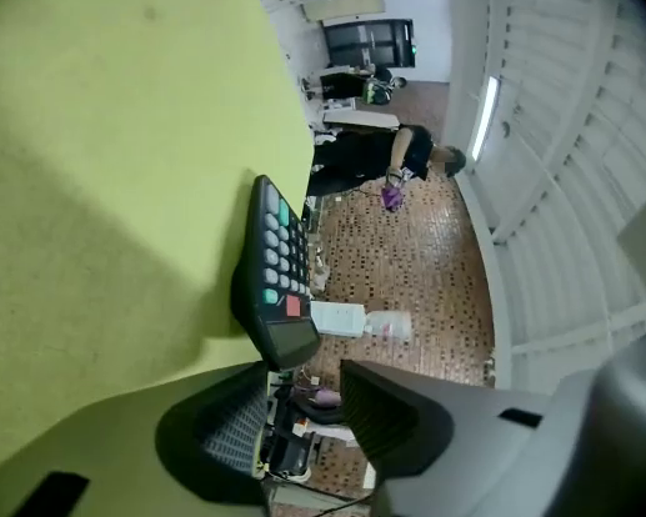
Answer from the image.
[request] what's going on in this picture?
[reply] a gripper is positioned near a dark calculator on a yellow-green surface, with people and cluttered tables in the room behind it, all seen sideways.
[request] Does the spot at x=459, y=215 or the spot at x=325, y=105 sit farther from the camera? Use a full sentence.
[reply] Of the spot at x=459, y=215 and the spot at x=325, y=105, the one farther from the camera is the spot at x=325, y=105.
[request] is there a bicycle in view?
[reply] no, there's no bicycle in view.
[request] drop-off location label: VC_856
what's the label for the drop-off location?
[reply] it's VC_856
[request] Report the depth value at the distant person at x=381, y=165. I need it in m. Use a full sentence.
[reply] Relative to the camera, the distant person at x=381, y=165 sits at a depth of 1.30 metres.
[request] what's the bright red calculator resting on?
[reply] the calculator is actually dark, not bright red, and it's on a yellow-green surface.
